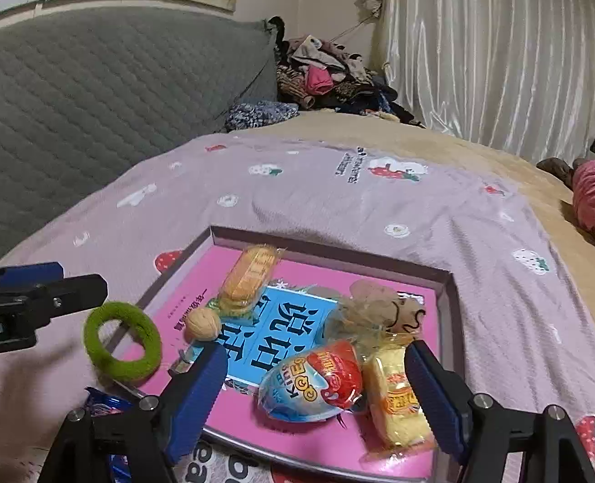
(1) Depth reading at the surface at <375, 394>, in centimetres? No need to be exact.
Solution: 16
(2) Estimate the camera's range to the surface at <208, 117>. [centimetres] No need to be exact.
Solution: 98
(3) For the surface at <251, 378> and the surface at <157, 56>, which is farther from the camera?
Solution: surface at <157, 56>
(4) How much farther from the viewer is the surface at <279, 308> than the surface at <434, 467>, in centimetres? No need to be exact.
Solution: 14
